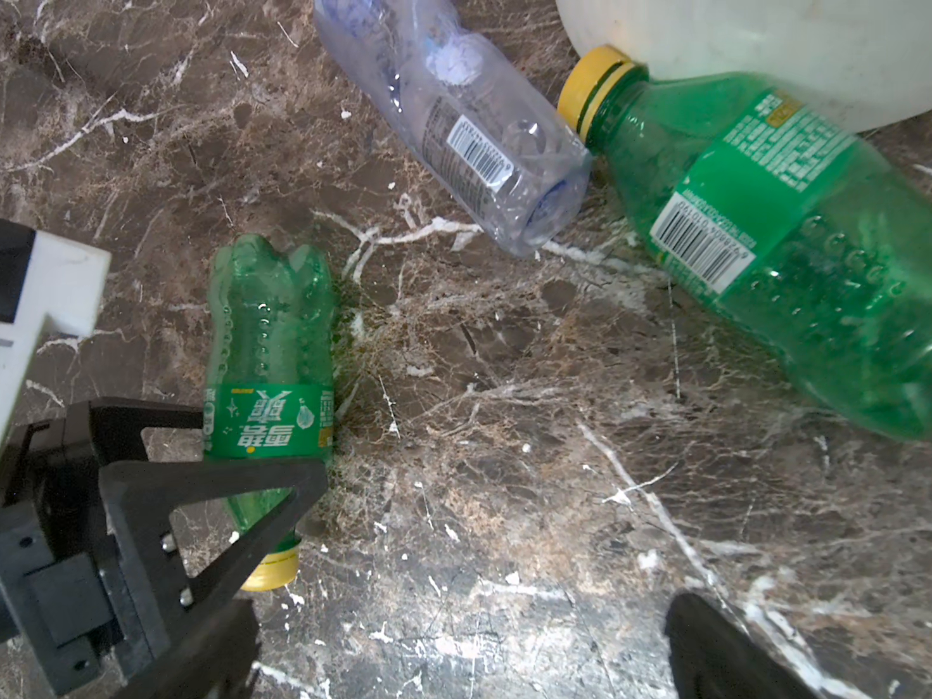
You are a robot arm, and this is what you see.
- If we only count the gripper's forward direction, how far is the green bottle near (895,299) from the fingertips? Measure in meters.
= 0.050
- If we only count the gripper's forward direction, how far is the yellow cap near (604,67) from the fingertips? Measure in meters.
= 0.129
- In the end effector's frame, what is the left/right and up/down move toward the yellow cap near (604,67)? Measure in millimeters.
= right by 56 / up by 113
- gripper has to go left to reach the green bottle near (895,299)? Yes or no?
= no
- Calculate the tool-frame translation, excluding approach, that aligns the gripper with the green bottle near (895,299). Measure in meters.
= right by 0.120 / up by 0.053
